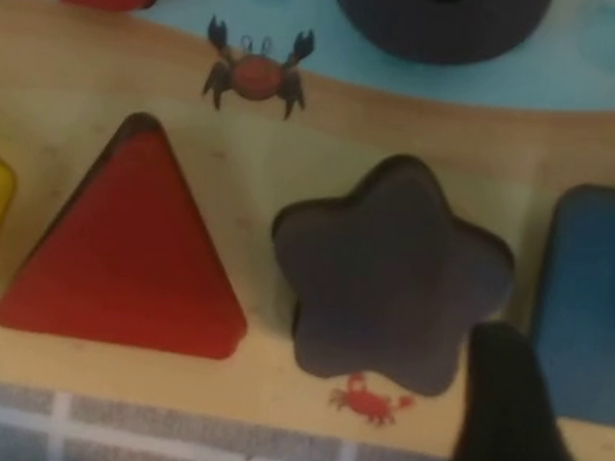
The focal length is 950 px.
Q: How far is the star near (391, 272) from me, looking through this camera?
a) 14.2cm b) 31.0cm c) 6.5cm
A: a)
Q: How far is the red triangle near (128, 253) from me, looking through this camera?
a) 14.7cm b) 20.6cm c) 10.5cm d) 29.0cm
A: a)
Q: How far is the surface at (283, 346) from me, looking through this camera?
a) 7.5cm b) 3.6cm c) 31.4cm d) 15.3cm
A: d)
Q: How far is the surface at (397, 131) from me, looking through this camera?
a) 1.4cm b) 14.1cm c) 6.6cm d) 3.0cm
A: b)
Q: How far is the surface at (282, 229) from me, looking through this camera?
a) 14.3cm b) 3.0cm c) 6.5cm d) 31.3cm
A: a)
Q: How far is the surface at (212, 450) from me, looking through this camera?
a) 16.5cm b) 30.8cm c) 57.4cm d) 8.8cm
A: a)
